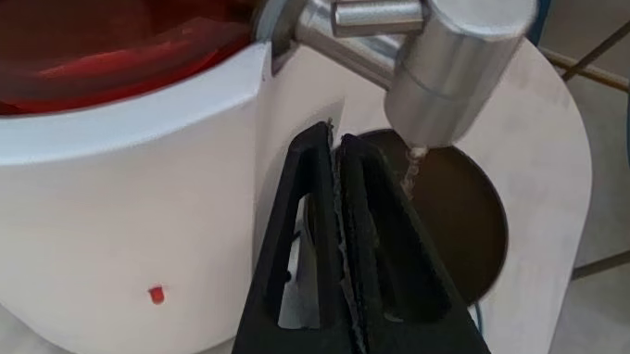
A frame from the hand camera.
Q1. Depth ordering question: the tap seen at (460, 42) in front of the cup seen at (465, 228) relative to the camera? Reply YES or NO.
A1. YES

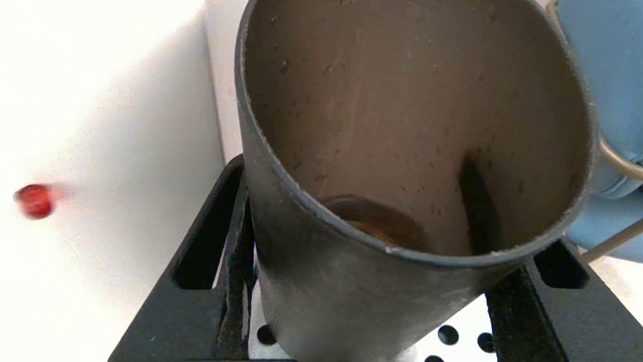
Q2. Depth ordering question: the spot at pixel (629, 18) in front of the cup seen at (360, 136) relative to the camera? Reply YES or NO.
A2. NO

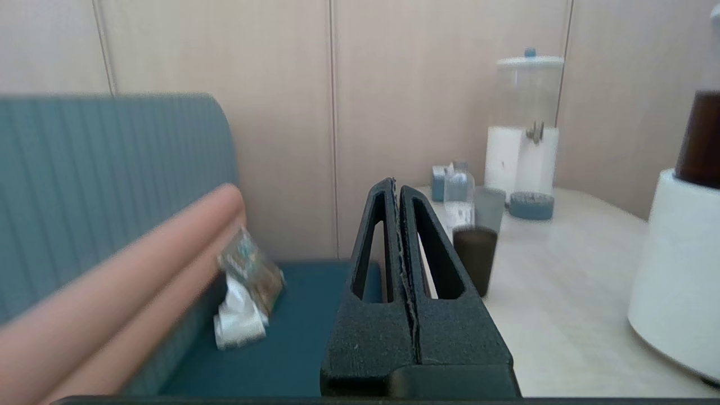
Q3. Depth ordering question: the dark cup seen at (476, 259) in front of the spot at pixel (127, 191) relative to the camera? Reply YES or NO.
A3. YES

